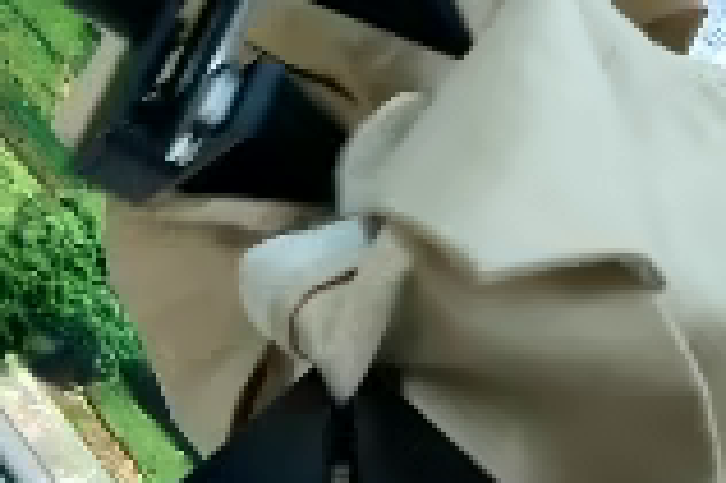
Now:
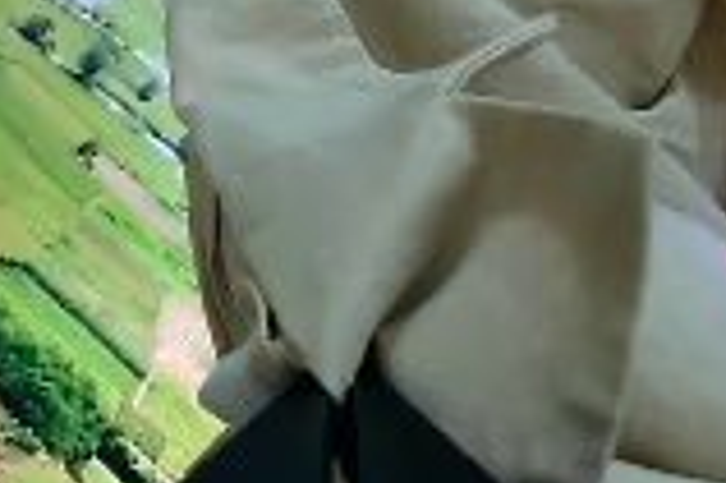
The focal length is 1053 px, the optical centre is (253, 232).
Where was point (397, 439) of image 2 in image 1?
on the gripper
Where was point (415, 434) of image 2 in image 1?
on the gripper
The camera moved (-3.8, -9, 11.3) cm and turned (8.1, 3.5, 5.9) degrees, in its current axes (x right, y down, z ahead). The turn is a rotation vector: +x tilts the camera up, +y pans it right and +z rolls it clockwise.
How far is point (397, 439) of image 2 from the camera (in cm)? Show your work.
Match in image 1: it moves with the camera, so can't triangulate
Depth by eye: about 13.3 cm
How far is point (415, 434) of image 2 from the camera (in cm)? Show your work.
Match in image 1: it moves with the camera, so can't triangulate
Depth by eye: about 13.4 cm
